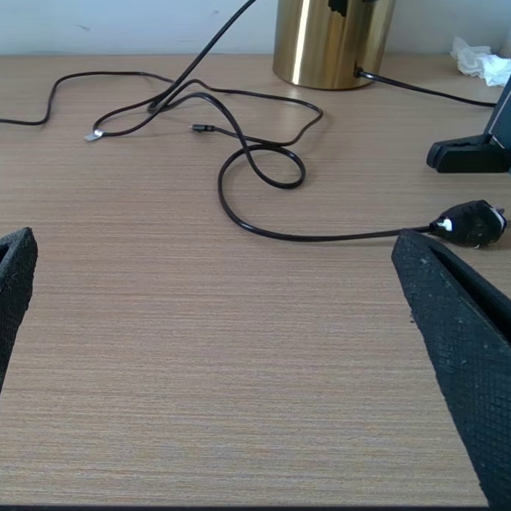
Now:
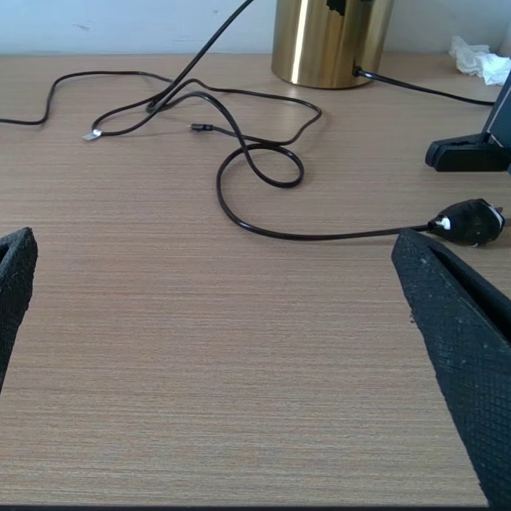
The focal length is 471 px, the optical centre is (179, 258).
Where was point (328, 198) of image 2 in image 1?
[329, 199]
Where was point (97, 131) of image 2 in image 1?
[98, 131]
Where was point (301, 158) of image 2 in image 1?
[302, 159]
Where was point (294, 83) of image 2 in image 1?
[295, 83]
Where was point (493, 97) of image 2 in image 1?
[495, 99]
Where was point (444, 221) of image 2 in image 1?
[446, 222]
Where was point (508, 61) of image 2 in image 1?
[509, 62]
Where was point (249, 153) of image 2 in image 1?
[251, 153]
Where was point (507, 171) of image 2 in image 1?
[508, 172]
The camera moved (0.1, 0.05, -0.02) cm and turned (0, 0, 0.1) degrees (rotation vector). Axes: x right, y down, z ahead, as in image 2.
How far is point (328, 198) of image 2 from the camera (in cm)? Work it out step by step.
Match in image 1: (329, 199)
Lens distortion: small
With the camera's turn undone = (329, 199) rotated by (0, 0, -0.1) degrees = (329, 199)
Parallax in x = 329 - 328 = 1 px, too small to triangulate
Depth by eye ≈ 36.2 cm
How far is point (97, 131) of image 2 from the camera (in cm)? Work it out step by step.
Match in image 1: (98, 131)
Lens distortion: small
With the camera's turn undone = (98, 131) rotated by (0, 0, -0.1) degrees = (98, 131)
Parallax in x = 98 - 97 = 1 px, too small to triangulate
Depth by eye ≈ 44.2 cm
